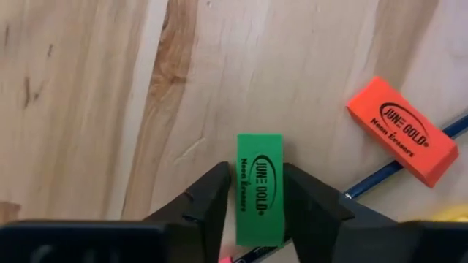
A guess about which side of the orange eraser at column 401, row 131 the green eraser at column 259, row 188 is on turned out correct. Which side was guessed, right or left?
Left
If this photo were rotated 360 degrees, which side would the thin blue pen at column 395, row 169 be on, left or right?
Right
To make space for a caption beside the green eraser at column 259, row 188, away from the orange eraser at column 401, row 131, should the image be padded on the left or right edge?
Left
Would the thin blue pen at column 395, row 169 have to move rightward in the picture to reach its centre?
No
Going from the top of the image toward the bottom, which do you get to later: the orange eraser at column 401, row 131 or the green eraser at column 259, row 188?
The green eraser
